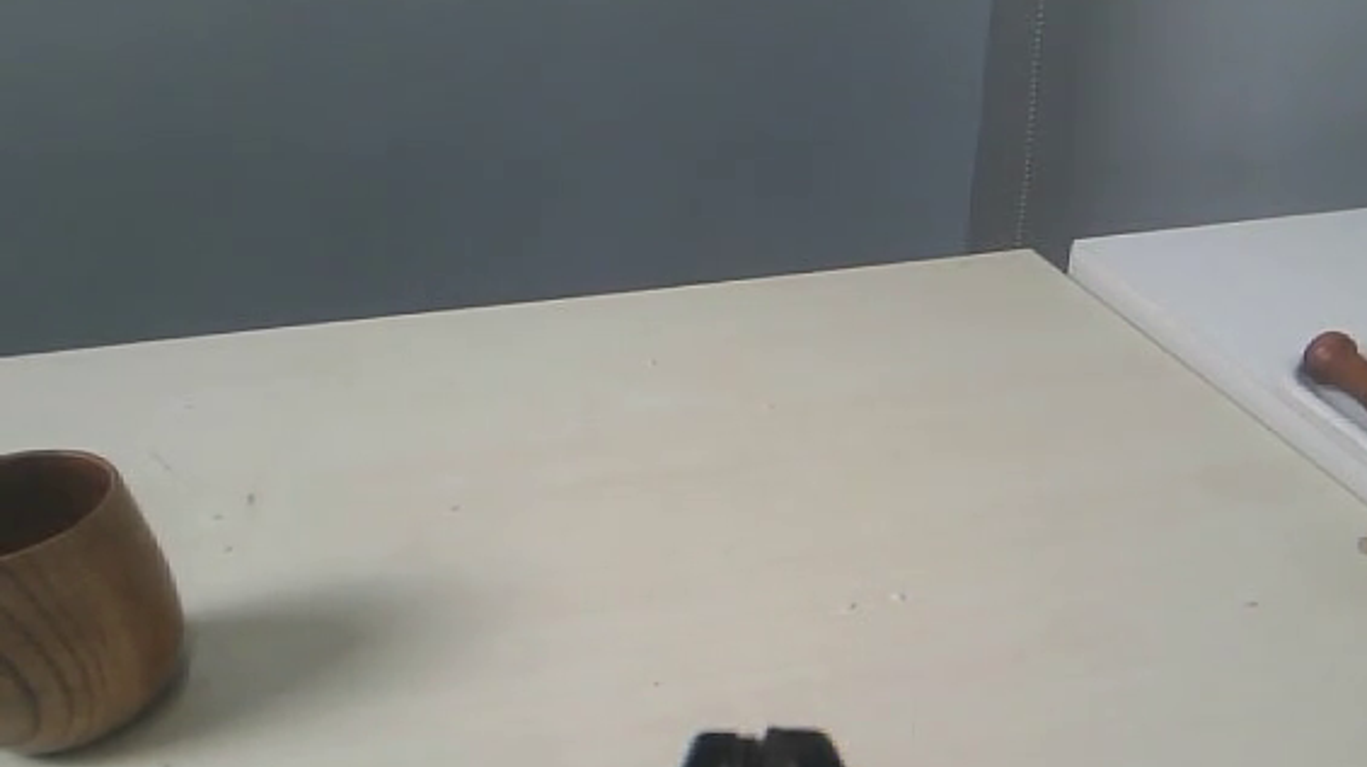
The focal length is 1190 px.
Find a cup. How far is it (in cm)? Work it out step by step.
Location: (78, 601)
Opposite edges: (93, 456), (93, 741)
Size in pixels = 741 − 456 = 285 px
True size ≈ 8.8 cm
Depth = focal length × true size ÷ size in pixels = 1190 × 8.8 ÷ 285 = 36.7 cm
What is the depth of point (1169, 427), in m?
0.538
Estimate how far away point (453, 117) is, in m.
0.845
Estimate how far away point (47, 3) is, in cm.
74.0
